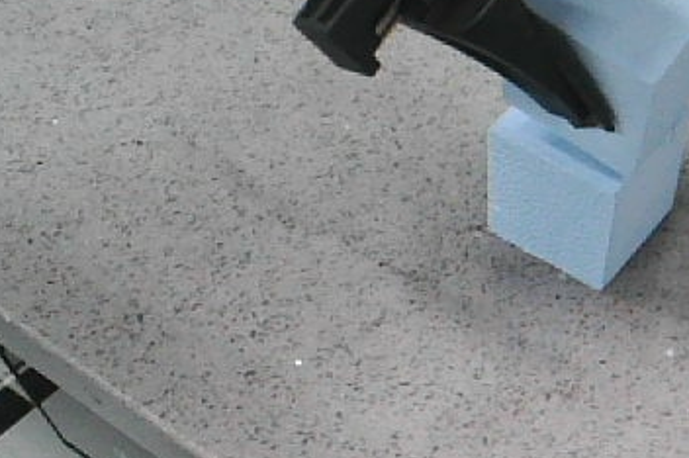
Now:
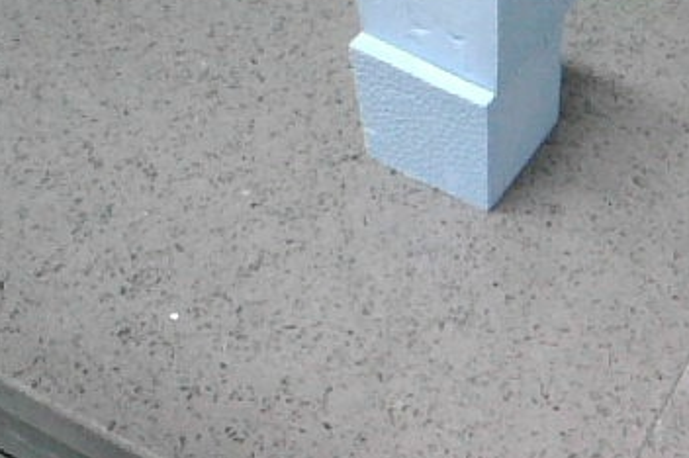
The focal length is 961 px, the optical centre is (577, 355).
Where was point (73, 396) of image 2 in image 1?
[197, 429]
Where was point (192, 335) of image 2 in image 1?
[313, 383]
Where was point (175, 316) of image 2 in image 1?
[298, 362]
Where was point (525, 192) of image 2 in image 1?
[637, 275]
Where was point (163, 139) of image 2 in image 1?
[303, 194]
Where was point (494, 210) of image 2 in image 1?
[606, 290]
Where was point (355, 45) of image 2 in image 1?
[494, 129]
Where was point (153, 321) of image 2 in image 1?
[278, 366]
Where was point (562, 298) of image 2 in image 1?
[666, 382]
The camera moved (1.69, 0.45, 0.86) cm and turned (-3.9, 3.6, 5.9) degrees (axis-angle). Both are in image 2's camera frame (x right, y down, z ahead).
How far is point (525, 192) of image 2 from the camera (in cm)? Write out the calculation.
Same point in image 1: (637, 275)
Lens distortion: small
Corrected for the turn = (637, 275) rotated by (3.9, -3.6, -5.9) degrees = (565, 206)
Shift in x = 565 − 525 = 40 px
Pixels from centre = 565 − 577 = -12 px
Depth = (focal length × move right − pixels from centre × move ahead) / shift = (961 × 1.69 − (-12) × 0.86) / 40 = (1624.09 − (-10.32)) / 40 = 1634.41 / 40 = 40.9 cm
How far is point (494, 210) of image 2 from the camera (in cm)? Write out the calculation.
Same point in image 1: (606, 290)
Lens distortion: small
Corrected for the turn = (606, 290) rotated by (3.9, -3.6, -5.9) degrees = (535, 224)
Shift in x = 535 − 494 = 41 px
Pixels from centre = 535 − 577 = -42 px
Depth = (focal length × move right − pixels from centre × move ahead) / shift = (961 × 1.69 − (-42) × 0.86) / 41 = (1624.09 − (-36.12)) / 41 = 1660.21 / 41 = 40.5 cm
